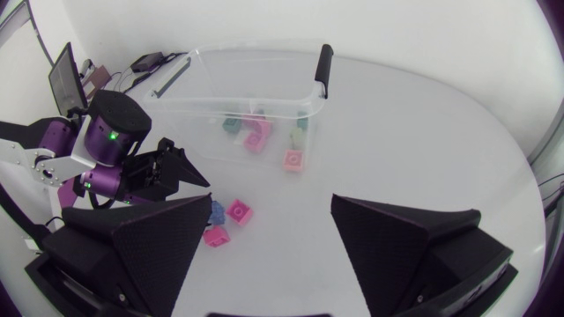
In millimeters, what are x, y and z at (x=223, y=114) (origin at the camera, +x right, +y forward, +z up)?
(-66, 254, 44)

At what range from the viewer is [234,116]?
247mm

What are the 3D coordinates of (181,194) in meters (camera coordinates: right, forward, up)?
(-0.183, 0.359, -0.090)

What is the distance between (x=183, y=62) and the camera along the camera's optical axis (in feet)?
1.15

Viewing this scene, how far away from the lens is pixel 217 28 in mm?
682

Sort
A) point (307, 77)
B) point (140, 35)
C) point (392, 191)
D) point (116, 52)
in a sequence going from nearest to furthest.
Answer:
point (392, 191)
point (307, 77)
point (140, 35)
point (116, 52)

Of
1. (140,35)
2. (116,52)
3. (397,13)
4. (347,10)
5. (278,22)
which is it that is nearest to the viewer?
(397,13)

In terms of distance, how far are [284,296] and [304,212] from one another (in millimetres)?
135

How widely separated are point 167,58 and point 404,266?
114.7 centimetres

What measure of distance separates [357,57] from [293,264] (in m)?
0.60

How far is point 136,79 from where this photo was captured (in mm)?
812

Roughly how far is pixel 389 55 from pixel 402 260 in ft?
2.08

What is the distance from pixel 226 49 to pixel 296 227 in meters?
0.35

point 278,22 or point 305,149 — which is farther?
point 278,22

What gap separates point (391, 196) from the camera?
0.28 metres

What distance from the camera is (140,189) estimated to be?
0.18 meters

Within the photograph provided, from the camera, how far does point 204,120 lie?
27.8cm

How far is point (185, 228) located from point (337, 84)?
504mm

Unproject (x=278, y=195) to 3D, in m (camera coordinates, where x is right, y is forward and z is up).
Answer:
(0.007, 0.329, -0.078)

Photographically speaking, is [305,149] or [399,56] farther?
[399,56]

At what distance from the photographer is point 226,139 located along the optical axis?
12.64 inches

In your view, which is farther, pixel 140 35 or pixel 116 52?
pixel 116 52

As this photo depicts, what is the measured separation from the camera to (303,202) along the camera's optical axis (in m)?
0.31
